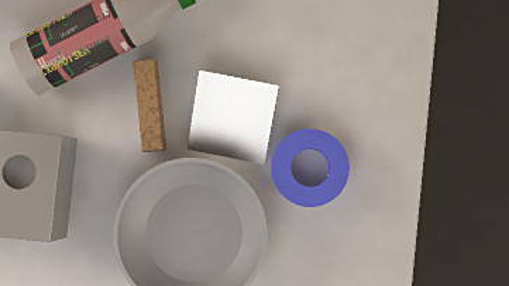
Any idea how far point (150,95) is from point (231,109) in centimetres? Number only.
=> 6.9
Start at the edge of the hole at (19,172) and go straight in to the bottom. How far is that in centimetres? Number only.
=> 1.1
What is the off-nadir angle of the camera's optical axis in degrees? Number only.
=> 3
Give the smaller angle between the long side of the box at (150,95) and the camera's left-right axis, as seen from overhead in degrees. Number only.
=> 84
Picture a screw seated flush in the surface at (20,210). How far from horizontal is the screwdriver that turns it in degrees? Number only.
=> 90
